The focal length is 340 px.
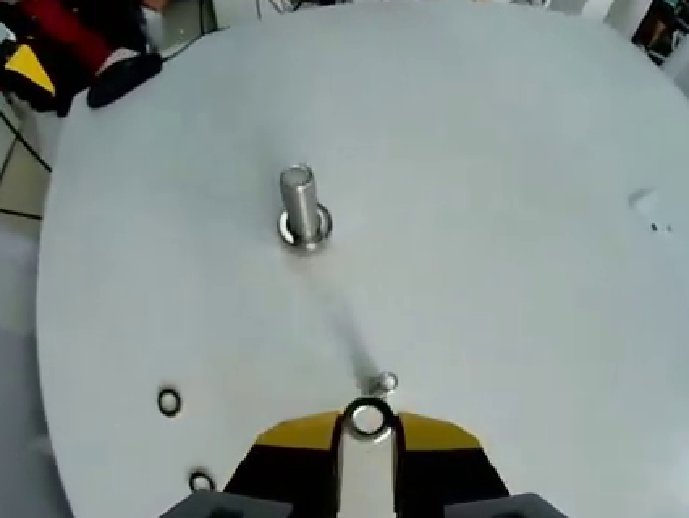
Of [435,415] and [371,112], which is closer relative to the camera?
[435,415]

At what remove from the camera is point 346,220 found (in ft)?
0.80

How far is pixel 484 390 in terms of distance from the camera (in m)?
0.19

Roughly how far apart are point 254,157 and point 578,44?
611 mm

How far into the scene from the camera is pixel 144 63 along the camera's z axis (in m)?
0.32

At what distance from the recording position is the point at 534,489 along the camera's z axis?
0.16 meters

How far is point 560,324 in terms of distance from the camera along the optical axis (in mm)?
209

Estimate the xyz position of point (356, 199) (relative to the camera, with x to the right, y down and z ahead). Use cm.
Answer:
(0.9, -4.4, 25.1)

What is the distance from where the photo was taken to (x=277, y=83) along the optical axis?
31.7 cm

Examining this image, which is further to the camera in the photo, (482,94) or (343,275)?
(482,94)

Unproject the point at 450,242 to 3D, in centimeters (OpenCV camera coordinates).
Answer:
(7.5, -1.2, 23.7)

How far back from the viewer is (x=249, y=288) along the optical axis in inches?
8.66

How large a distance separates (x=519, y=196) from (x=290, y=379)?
0.23m

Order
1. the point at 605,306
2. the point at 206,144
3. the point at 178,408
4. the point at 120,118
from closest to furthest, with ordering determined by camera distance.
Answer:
the point at 178,408, the point at 605,306, the point at 206,144, the point at 120,118

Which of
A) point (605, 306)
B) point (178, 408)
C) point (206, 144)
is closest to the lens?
point (178, 408)

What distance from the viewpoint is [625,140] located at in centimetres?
31.0

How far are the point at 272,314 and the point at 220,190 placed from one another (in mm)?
112

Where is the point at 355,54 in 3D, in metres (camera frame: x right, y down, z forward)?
(0.011, -0.235, 0.344)

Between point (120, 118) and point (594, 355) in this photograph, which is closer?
point (594, 355)

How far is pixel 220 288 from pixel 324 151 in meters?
0.14

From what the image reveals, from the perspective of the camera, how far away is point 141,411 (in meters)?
0.18

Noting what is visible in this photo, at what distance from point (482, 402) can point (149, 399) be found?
0.21 metres

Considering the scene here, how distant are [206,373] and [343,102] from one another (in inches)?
10.18
